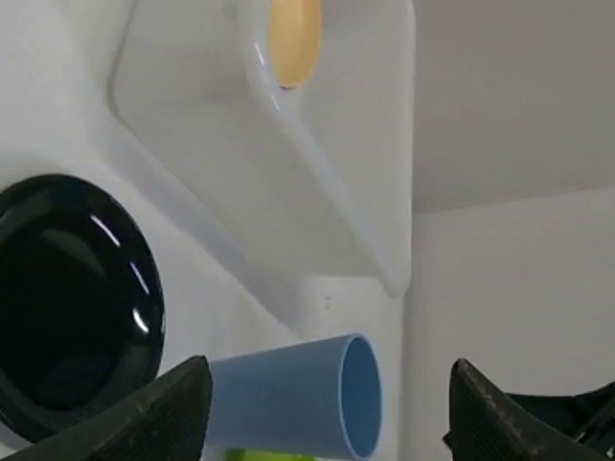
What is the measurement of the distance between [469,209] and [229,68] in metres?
0.81

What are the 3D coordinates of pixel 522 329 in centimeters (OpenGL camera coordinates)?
(32.8, -15.0, -96.1)

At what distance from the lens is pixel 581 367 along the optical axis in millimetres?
899

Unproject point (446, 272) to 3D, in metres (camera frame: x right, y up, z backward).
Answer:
(0.230, -0.070, -1.060)

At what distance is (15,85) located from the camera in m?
0.37

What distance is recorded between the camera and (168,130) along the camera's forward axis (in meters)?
0.44

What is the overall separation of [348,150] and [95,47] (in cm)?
30.0

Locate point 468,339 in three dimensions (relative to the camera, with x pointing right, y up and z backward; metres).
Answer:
(0.250, -0.168, -0.986)

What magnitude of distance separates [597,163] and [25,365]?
2.931 feet

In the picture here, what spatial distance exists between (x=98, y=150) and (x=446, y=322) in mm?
715

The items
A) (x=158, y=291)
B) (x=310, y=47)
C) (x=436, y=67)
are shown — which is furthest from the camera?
(x=436, y=67)

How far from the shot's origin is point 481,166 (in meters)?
1.02

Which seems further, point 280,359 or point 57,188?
point 280,359

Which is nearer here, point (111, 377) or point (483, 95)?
point (111, 377)

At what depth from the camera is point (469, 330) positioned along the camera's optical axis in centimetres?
99.3

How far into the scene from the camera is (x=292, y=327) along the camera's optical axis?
25.32 inches

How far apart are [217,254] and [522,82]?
1.735ft

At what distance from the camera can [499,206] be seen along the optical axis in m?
1.09

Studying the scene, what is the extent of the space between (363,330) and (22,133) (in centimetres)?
55.0

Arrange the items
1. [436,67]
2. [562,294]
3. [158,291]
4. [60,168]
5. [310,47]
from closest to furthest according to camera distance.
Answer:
[60,168] < [158,291] < [310,47] < [436,67] < [562,294]

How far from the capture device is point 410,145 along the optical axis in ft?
2.20

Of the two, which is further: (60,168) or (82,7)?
(82,7)

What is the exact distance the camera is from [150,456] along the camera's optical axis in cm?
10.4
